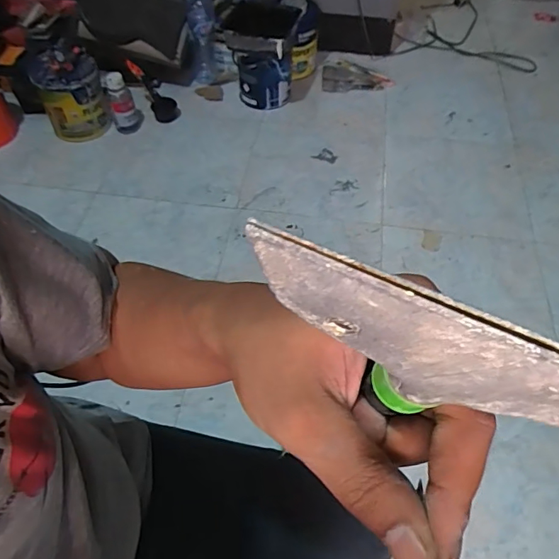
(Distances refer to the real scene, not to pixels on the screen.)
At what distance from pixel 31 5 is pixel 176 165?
0.884 meters

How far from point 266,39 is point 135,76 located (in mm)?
409

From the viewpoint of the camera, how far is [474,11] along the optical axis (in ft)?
6.697

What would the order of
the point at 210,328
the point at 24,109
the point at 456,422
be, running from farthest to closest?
the point at 24,109 > the point at 210,328 > the point at 456,422

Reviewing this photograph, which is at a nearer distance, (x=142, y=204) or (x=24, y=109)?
(x=142, y=204)

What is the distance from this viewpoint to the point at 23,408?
0.908 ft

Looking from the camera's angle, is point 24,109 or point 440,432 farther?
point 24,109

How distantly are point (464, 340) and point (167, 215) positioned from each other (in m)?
1.290

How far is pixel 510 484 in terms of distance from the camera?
36.11 inches

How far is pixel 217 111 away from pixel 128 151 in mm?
319

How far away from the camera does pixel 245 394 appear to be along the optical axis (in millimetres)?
205

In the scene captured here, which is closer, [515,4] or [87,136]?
[87,136]

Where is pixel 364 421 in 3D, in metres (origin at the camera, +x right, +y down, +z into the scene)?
(0.033, 0.055, 0.189)

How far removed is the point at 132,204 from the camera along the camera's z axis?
4.346ft

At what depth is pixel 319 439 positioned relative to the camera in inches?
6.97

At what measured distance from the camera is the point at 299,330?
0.191 meters

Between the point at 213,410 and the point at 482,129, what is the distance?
117.3 centimetres

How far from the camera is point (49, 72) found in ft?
4.334

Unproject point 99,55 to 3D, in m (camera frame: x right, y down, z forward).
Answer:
(-0.546, -0.680, 1.491)

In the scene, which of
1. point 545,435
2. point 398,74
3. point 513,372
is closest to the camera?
point 513,372

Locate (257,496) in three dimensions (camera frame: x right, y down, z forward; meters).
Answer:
(-0.030, 0.286, 0.648)

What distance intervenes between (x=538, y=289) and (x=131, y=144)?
117.3 cm

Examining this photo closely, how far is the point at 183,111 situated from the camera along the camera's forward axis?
1550 mm
